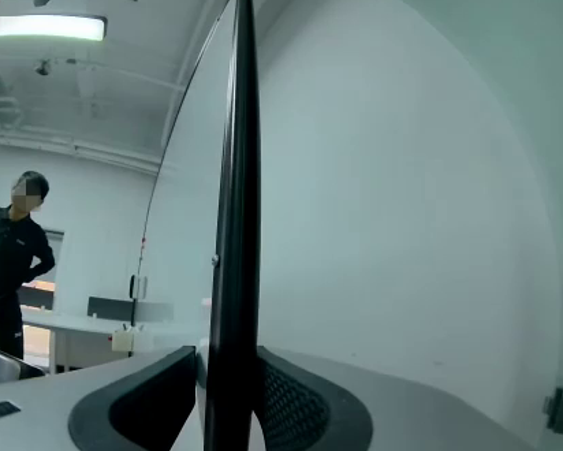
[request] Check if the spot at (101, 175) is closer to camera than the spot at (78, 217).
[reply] No.
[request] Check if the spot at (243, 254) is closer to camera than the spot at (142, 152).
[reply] Yes.
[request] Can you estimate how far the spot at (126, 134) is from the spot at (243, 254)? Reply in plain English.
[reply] That's roughly 3.24 m.
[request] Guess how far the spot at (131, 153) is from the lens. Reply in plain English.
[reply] The camera is 2.07 m from the spot at (131, 153).
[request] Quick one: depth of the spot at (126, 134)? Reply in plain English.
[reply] 2.21 m, roughly.
